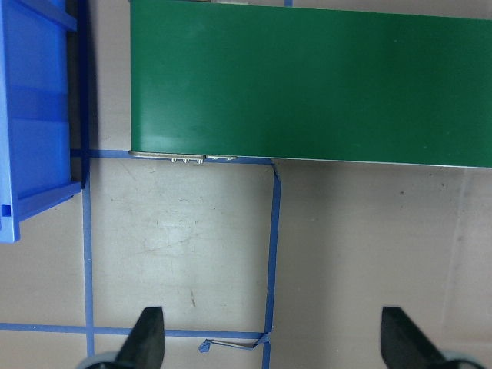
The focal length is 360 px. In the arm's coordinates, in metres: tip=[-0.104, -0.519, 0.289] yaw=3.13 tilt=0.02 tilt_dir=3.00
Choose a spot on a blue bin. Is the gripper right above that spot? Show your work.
Blue bin: pixel (36, 184)
Where the gripper would land: (254, 204)
Gap right in the picture ≈ -0.223 m
Gap up in the picture ≈ 0.039 m
Picture right, in the arm's axes = (cos(yaw), sin(yaw)) = (cos(3.13), sin(3.13)) = (-1.000, 0.012)
Picture up, in the arm's axes = (-sin(yaw), cos(yaw)) = (-0.012, -1.000)
Move = gap right × picture right + gap up × picture up = -0.223 × (-1.000, 0.012) + 0.039 × (-0.012, -1.000) = (0.223, -0.042) m
Goal = tip + move = (-0.104, -0.519) + (0.223, -0.042) = (0.119, -0.561) m
Length of the move = √(0.223² + (-0.042)²) = 0.227 m
Lined up (within 0.02 m)? 0.227 ≥ 0.02, so no
